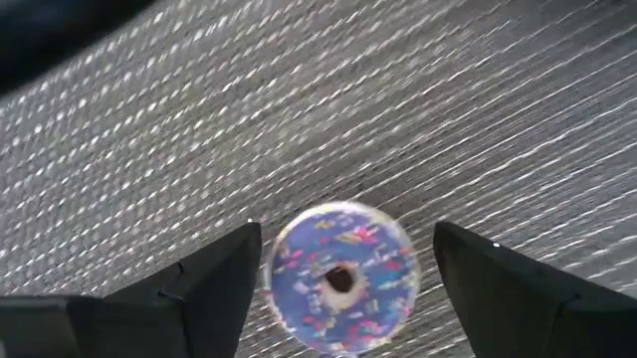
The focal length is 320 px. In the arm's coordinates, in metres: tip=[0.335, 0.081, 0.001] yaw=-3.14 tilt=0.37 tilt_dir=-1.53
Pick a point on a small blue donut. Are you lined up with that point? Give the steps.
Small blue donut: at (341, 272)
Where the gripper would land: (350, 238)
Offset right in the picture ~ -0.004 m
Offset up in the picture ~ -0.010 m
Picture right, in the arm's axes = (cos(yaw), sin(yaw)) = (cos(-3.14), sin(-3.14)) = (-1.000, -0.002)
Picture up, in the arm's axes = (-sin(yaw), cos(yaw)) = (0.002, -1.000)
Move = offset right * picture right + offset up * picture up = -0.004 * (-1.000, -0.002) + (-0.010) * (0.002, -1.000) = (0.004, 0.010) m
New position = tip + move = (0.335, 0.081) + (0.004, 0.010) = (0.339, 0.091) m
Distance to move = sqrt(0.004**2 + 0.010**2) = 0.011 m
Lined up (within 0.02 m)? 0.011 < 0.02, so yes
